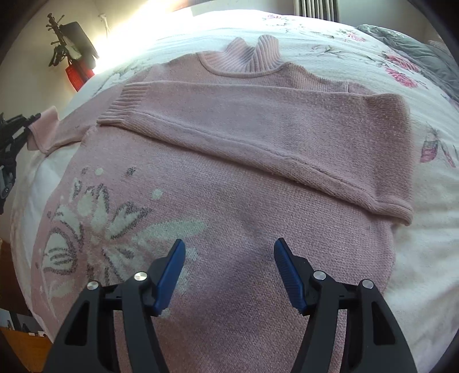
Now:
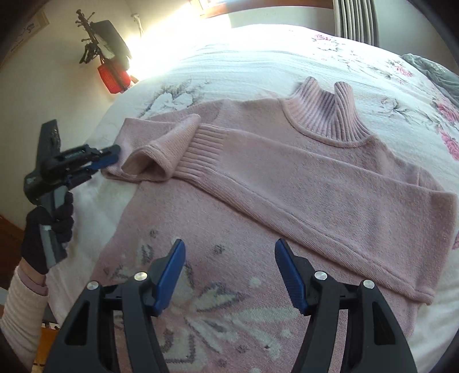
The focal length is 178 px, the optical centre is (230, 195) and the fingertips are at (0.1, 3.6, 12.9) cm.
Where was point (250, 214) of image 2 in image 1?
[159, 137]
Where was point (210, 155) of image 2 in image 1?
[133, 102]
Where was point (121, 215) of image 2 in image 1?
[66, 167]
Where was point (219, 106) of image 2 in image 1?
[149, 69]
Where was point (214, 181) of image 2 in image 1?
[133, 118]
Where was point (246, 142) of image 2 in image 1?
[165, 88]
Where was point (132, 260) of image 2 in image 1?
[67, 197]
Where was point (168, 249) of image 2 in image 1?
[92, 180]
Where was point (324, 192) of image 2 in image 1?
[231, 109]
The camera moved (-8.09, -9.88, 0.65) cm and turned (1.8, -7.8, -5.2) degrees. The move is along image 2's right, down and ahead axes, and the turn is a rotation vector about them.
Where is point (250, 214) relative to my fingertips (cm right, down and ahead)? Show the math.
In image 1: (159, 137)
Lens distortion: too large to triangulate
Depth by eye ≈ 21.5 cm
Right of the camera = (x - centre x) · depth / focal length = (250 - 230) · 21.5 / 178 = 2.4 cm
Down from the camera = (y - centre y) · depth / focal length = (214 - 195) · 21.5 / 178 = 2.3 cm
From the fingertips = (right, down, depth) - fingertips = (2.4, 2.3, 21.5) - (0.1, 3.6, 12.9) = (2.3, -1.3, 8.6) cm
Between the fingers? no
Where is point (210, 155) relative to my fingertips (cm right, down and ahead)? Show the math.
In image 1: (133, 102)
Lens distortion: too large to triangulate
Depth by eye ≈ 24.5 cm
Right of the camera = (x - centre x) · depth / focal length = (210 - 230) · 24.5 / 178 = -2.8 cm
Down from the camera = (y - centre y) · depth / focal length = (155 - 195) · 24.5 / 178 = -5.5 cm
From the fingertips = (right, down, depth) - fingertips = (-2.8, -5.5, 24.5) - (0.1, 3.6, 12.9) = (-2.9, -9.1, 11.6) cm
Between the fingers? no
